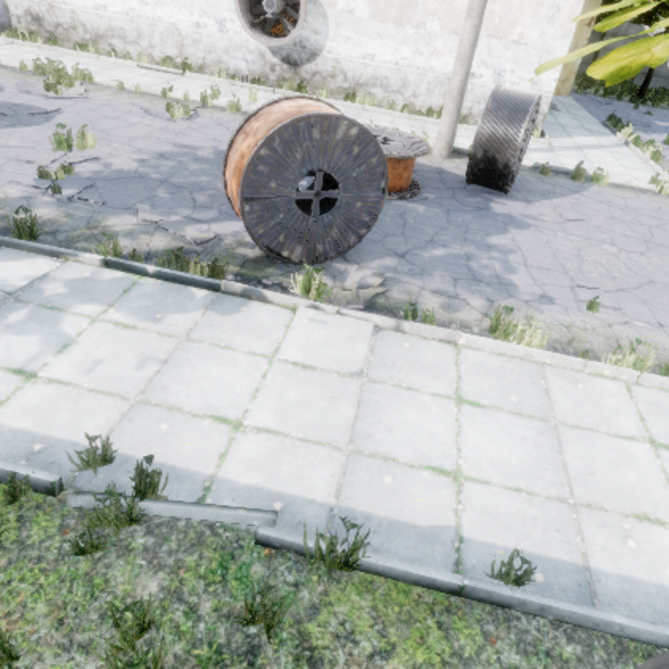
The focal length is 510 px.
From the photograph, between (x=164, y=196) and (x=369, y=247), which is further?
(x=164, y=196)

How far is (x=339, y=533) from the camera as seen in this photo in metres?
3.92

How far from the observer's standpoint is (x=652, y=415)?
5.47 meters

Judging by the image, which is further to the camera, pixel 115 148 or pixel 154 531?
pixel 115 148

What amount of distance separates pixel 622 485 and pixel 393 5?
15269mm

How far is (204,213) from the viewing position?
8.19 meters

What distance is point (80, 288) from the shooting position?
6.09 m

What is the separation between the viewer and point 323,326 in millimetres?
5963

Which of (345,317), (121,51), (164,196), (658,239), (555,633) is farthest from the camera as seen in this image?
(121,51)

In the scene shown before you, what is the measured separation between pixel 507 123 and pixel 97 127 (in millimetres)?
8623

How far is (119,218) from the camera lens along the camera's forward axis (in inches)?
303

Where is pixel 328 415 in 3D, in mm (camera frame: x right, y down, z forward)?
(-51, 764, 4895)

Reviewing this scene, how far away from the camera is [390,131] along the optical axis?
10.6 meters

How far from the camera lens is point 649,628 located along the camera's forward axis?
3.45 meters

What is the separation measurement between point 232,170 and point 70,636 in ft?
16.9

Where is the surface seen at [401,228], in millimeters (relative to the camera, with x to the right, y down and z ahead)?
(1177, -1867, 8748)

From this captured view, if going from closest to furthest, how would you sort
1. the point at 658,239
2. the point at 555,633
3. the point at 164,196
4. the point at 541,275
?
the point at 555,633 < the point at 541,275 < the point at 164,196 < the point at 658,239

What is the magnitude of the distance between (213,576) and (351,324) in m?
3.21

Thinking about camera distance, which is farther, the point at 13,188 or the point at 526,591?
the point at 13,188

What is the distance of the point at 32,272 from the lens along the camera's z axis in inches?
243

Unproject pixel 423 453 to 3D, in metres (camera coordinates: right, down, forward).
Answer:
(0.82, 1.08, 4.65)

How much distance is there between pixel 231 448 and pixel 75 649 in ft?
5.57

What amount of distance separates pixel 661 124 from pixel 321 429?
81.8 feet
